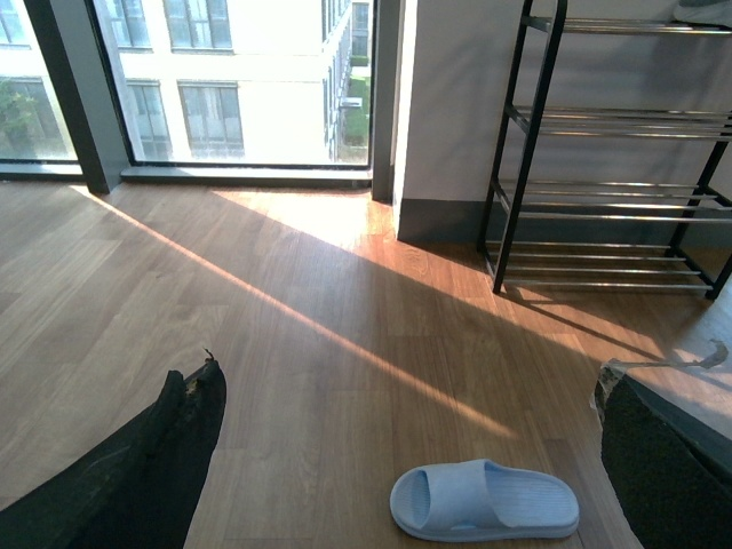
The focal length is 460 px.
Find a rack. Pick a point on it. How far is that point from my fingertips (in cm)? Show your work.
Where the fingertips would meet: pixel (405, 377), depth ≈ 10.2 cm
Rack: pixel (661, 262), depth ≈ 114.9 cm
Ahead = object depth - fingertip depth = 114.9 - 10.2 = 104.7 cm
Right of the fingertips ≈ 74.3 cm
Down from the fingertips ≈ -6.8 cm
Straight-line distance = sqrt(ahead^2 + right^2 + down^2) = sqrt(104.7^2 + 74.3^2 + (-6.8)^2) = 128.6 cm
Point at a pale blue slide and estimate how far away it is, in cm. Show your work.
Position in the image: (482, 500)
Opposite edges: (390, 505), (574, 495)
Size in pixels = sqrt((574 - 390)^2 + (505 - 495)^2) = 184 px
True size ≈ 23.7 cm
Distance from the camera = focal length * true size / size in pixels = 460 * 23.7 / 184 = 59.2 cm
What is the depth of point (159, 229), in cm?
124.3
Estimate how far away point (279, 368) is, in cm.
78.9
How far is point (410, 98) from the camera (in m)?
1.025
